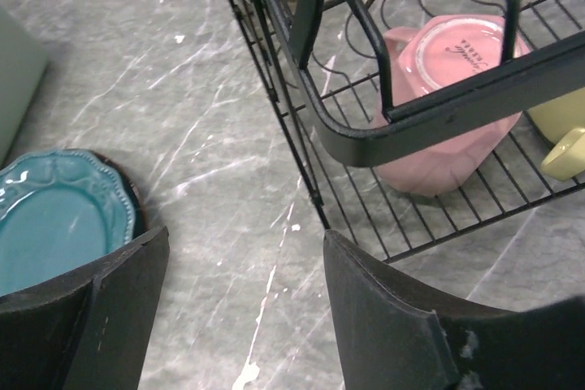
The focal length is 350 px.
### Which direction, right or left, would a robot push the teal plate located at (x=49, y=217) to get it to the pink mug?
right

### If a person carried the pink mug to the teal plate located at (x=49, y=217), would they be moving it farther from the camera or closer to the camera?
farther

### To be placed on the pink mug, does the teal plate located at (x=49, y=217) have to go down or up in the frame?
up

